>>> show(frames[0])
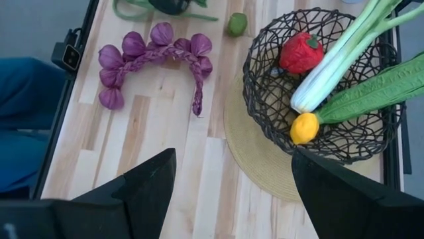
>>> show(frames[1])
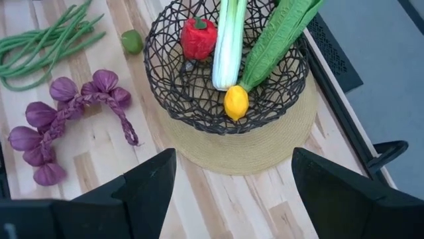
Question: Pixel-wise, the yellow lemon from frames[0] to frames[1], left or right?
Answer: Left

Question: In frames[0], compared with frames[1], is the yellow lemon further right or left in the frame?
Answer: Right

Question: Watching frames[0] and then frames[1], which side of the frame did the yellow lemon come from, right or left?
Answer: Right

